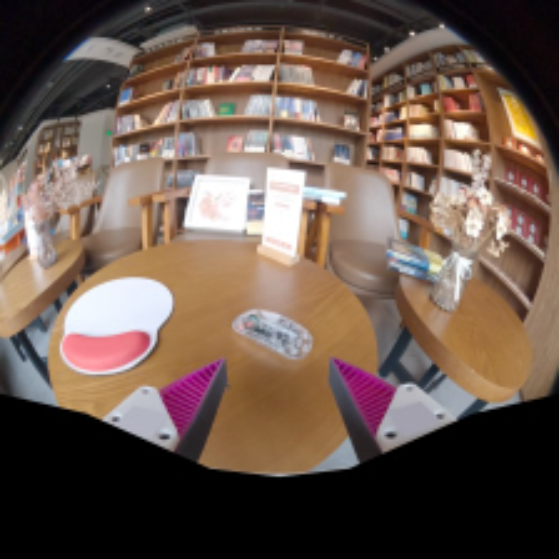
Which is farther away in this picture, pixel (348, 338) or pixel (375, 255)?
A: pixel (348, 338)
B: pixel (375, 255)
B

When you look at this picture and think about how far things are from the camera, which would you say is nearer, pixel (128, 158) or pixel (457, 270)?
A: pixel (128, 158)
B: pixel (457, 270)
B

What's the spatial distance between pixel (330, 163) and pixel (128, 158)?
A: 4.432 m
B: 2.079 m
B

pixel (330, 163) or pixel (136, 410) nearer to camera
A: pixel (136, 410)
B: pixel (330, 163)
A

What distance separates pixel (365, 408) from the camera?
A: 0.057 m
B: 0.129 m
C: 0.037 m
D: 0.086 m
D

